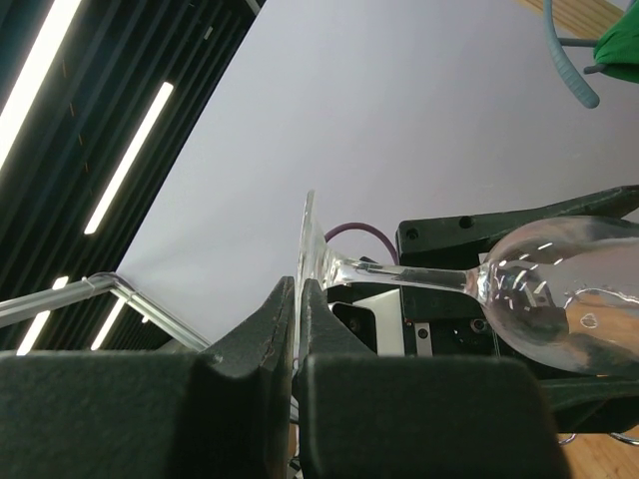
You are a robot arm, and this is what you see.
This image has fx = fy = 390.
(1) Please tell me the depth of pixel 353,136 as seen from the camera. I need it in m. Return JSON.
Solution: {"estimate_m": 0.83}
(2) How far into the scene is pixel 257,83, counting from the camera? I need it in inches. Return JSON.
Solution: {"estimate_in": 33}
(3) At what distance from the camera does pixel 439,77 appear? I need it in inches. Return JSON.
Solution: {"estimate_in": 31}
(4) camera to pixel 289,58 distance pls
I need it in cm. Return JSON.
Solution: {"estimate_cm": 83}
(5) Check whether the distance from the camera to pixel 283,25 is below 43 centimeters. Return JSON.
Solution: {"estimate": false}
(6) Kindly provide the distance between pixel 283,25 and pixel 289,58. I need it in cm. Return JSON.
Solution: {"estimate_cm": 7}
